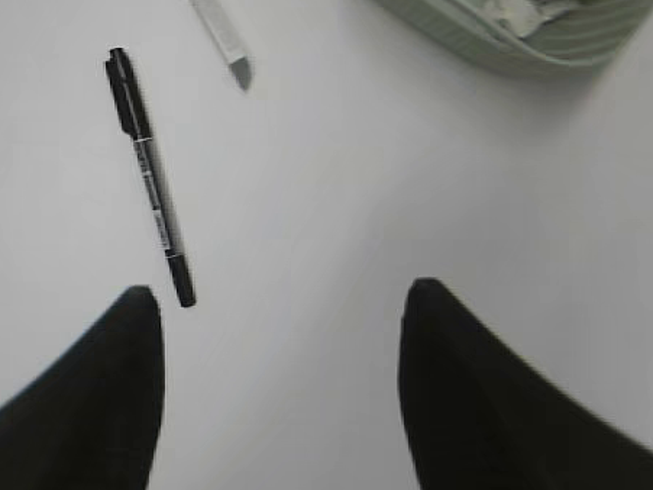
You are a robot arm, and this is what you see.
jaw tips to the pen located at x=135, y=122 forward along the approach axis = 246 mm
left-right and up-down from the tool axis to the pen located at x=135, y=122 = Left: 73 mm, then down: 45 mm
